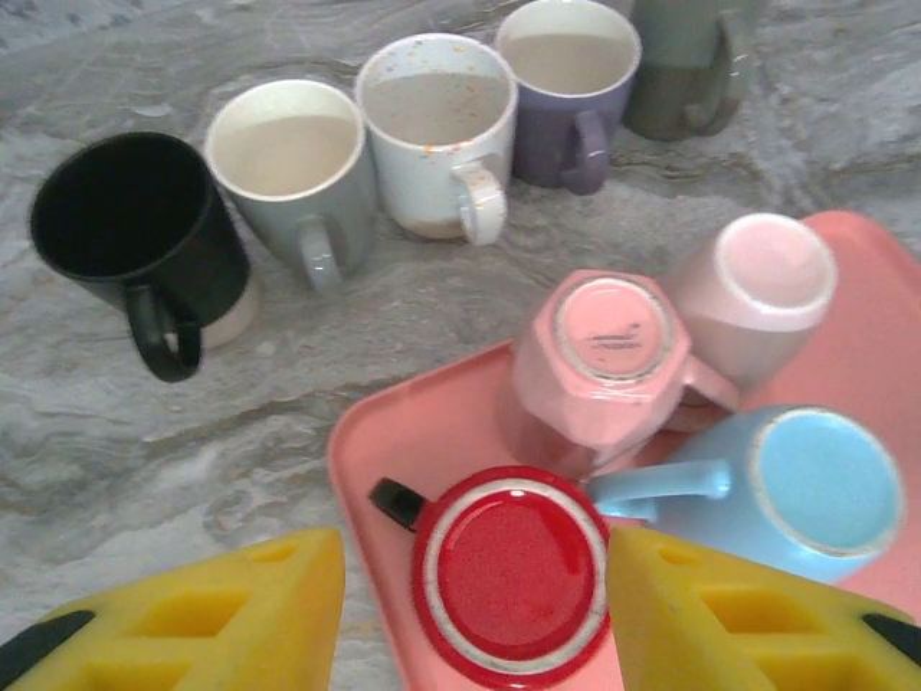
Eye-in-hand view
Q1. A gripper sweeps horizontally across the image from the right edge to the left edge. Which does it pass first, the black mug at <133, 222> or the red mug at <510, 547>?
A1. The red mug

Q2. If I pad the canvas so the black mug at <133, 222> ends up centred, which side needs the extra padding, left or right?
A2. Left

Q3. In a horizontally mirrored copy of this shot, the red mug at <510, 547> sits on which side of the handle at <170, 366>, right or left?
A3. Left

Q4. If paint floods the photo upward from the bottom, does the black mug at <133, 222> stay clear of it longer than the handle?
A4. Yes

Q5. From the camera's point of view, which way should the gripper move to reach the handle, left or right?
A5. Left

